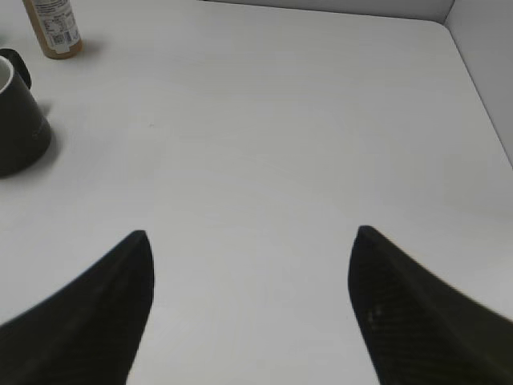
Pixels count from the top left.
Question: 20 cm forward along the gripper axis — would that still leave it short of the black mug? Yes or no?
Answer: yes

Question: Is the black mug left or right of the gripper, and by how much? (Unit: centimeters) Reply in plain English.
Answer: To line the gripper up with the black mug, it needs to move 21.3 cm to the left.

